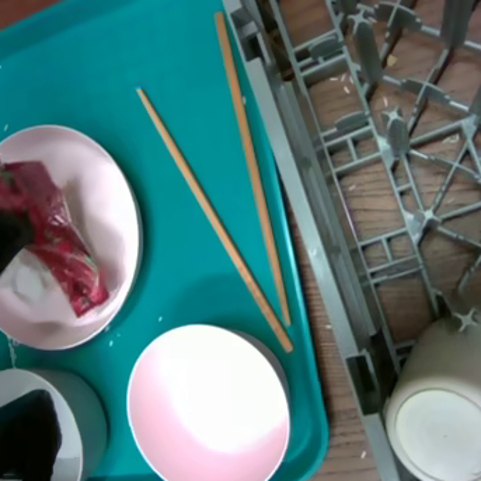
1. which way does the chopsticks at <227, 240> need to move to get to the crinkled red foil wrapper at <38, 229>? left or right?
left
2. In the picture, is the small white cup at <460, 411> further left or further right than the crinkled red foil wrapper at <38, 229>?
right
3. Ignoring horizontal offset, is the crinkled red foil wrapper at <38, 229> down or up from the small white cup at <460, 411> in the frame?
up
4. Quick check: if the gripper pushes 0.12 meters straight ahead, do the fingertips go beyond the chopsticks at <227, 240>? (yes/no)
no
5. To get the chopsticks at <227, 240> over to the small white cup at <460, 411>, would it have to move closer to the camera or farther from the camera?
closer
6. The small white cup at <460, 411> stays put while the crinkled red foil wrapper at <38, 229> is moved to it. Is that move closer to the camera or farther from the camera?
closer
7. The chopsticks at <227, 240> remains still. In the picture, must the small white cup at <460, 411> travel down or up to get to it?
up
